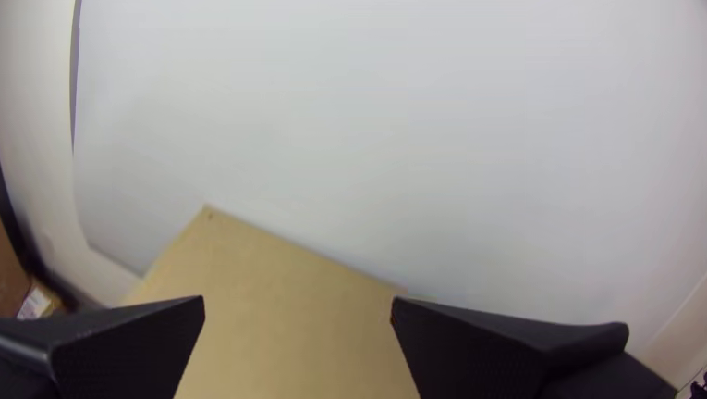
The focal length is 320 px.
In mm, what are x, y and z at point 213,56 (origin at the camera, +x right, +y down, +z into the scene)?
(-211, -232, 437)

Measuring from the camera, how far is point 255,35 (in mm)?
418

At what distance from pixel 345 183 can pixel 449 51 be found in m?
0.270

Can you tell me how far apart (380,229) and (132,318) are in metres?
0.522

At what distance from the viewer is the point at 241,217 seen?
58.6 centimetres

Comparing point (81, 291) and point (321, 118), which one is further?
point (81, 291)

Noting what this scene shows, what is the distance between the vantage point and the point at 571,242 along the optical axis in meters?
0.531

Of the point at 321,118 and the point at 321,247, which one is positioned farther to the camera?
the point at 321,247

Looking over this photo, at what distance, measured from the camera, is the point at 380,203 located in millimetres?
540

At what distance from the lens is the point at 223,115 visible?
19.12 inches

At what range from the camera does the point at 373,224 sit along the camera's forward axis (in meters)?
0.563

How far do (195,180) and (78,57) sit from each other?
1.312 feet

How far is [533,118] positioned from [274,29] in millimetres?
414

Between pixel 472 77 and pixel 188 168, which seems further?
pixel 188 168

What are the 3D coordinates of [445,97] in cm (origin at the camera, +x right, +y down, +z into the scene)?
(13.9, -14.9, 44.1)

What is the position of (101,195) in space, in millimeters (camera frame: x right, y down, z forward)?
(-611, -21, 606)

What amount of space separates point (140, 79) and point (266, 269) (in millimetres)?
421

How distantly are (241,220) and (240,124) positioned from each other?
7.54 inches

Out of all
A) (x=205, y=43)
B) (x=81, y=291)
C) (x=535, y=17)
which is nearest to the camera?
(x=535, y=17)

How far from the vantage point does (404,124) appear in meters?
0.469

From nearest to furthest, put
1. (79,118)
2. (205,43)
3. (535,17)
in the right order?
(535,17), (205,43), (79,118)

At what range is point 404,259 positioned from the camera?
0.594 meters

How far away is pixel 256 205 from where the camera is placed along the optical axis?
1.866 ft
